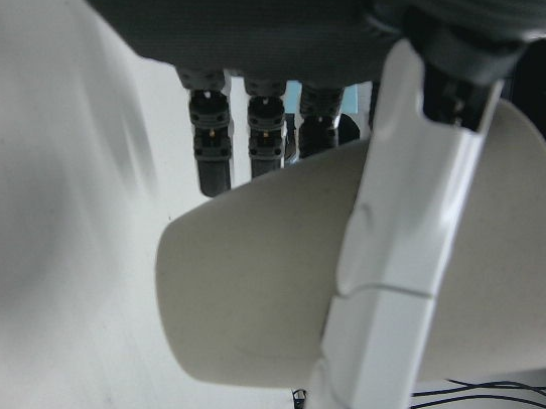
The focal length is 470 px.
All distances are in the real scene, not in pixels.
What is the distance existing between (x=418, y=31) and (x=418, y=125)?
14mm

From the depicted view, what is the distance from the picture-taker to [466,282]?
98mm

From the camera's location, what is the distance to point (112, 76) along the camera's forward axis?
0.230 m

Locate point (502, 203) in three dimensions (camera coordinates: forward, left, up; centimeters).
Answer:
(9.8, -4.8, 0.0)

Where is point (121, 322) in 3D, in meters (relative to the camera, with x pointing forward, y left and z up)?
(0.237, 0.077, -0.060)

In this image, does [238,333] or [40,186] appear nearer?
[238,333]

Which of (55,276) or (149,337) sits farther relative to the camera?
(149,337)

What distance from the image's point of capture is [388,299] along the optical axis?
0.271ft

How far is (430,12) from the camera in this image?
66mm

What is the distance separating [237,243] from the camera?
0.371ft

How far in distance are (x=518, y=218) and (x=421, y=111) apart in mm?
39

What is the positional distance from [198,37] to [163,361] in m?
0.246

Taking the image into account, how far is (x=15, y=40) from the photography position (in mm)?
165

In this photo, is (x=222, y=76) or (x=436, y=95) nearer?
(x=436, y=95)

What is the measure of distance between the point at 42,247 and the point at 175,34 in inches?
5.02

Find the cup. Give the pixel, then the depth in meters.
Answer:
[264, 291], 0.110 meters

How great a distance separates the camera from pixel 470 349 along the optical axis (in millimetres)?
103

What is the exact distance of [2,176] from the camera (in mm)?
158
